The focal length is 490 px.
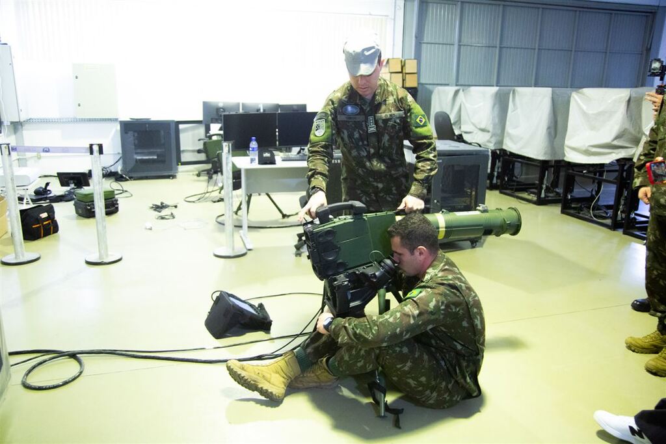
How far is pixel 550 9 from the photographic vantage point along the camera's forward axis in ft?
28.9

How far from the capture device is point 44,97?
6.93 m

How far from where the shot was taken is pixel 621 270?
12.3 feet

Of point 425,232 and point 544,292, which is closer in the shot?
point 425,232

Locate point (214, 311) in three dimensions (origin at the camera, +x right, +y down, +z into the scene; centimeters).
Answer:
(-66, 49, 268)

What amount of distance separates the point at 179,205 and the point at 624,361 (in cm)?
468

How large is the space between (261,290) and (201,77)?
519 cm

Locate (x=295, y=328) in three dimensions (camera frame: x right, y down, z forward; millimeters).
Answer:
(-215, 612, 2791)

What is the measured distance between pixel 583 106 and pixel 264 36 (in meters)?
4.74

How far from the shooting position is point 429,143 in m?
2.54

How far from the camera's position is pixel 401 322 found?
1.72 m

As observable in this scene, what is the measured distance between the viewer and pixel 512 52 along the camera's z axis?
8844 mm

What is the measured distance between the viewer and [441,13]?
27.2ft

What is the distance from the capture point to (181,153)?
7.77m

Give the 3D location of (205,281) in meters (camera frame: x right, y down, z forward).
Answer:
(-0.90, 0.42, 3.44)

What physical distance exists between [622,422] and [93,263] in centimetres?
350

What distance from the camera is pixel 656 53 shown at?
9484mm

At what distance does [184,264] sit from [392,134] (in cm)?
207

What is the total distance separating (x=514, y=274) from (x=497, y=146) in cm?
330

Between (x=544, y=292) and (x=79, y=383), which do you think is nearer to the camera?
(x=79, y=383)

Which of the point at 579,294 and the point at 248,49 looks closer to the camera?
the point at 579,294

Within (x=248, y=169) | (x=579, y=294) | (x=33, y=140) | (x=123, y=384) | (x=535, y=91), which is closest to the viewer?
(x=123, y=384)

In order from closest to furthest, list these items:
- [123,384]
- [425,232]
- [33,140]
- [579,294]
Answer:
[425,232] → [123,384] → [579,294] → [33,140]
